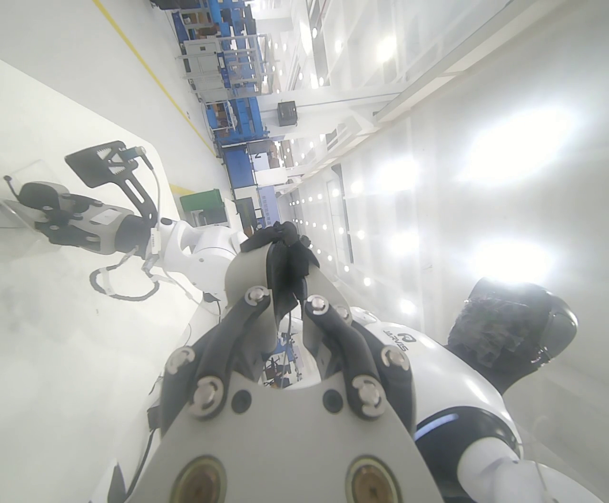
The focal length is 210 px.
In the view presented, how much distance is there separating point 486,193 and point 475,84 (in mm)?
1175

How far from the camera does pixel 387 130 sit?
4.04 m

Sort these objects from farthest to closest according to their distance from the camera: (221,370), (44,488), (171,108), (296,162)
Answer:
1. (296,162)
2. (171,108)
3. (44,488)
4. (221,370)

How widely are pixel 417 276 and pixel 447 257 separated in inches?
38.80

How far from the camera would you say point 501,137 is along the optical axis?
1947 millimetres

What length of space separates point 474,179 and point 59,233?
317.9 centimetres

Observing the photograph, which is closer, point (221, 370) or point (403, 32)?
point (221, 370)

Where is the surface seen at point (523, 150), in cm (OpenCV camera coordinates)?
(190.4, -82.3, 175.6)

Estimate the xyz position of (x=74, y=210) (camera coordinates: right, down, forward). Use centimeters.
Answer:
(-28.1, -5.0, 27.3)

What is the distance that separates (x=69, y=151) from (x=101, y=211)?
0.19m

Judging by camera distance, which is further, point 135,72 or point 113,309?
point 135,72

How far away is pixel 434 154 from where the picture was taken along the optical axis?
112.91 inches

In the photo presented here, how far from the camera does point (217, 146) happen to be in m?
5.32

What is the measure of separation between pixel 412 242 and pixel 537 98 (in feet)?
7.36

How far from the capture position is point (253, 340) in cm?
8.7

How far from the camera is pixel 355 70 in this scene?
4507mm

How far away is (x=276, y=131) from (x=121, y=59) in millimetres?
3333

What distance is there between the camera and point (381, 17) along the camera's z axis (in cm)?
361.0

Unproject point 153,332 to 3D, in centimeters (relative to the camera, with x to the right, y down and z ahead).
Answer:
(-31.9, 18.8, 48.5)

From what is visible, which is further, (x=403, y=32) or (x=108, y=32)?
(x=403, y=32)

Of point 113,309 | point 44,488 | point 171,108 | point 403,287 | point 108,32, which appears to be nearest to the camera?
point 44,488

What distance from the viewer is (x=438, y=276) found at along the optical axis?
3298 millimetres

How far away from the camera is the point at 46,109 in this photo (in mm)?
337
